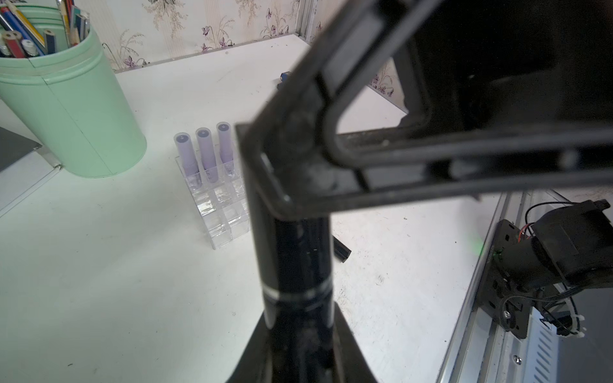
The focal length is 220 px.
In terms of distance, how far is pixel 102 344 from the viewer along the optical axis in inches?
8.45

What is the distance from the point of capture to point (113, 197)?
293 millimetres

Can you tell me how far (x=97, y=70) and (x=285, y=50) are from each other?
1.635 ft

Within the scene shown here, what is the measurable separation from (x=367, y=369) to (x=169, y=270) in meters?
0.28

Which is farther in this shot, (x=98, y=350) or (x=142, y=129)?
(x=142, y=129)

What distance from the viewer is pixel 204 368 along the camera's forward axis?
0.22m

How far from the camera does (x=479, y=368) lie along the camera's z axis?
0.934 ft

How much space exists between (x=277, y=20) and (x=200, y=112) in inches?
18.30

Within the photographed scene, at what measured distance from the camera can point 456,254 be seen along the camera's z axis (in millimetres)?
371

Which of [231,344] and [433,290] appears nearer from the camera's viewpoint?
[231,344]

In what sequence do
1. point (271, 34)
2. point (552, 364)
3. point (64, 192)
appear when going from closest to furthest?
point (64, 192), point (552, 364), point (271, 34)

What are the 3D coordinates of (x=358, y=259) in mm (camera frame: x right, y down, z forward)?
(77, 94, 325)

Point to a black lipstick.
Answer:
(295,252)

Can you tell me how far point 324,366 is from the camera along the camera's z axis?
0.07 metres

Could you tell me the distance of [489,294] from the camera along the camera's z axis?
0.33 metres

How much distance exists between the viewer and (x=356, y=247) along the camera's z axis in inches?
13.20

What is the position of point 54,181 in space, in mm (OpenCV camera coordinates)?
(-341, -13, 286)

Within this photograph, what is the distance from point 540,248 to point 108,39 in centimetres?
81.4
